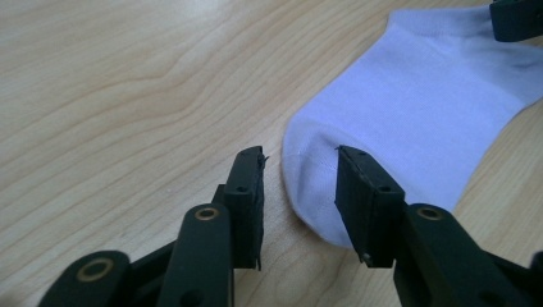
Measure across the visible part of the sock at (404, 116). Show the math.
True size ≈ 8.2 cm
Edges: (351, 65), (468, 178)
Size in the image = √((468 - 351)² + (178 - 65)²) = 163 px
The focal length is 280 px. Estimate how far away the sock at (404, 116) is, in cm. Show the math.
Depth = focal length · true size / size in the image = 280 · 8.2 / 163 = 14.1 cm
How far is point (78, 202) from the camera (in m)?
0.115
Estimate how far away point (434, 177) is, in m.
0.129
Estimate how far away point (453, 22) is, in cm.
17.1
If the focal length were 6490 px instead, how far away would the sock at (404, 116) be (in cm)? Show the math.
Depth = focal length · true size / size in the image = 6490 · 8.2 / 163 = 326.5 cm
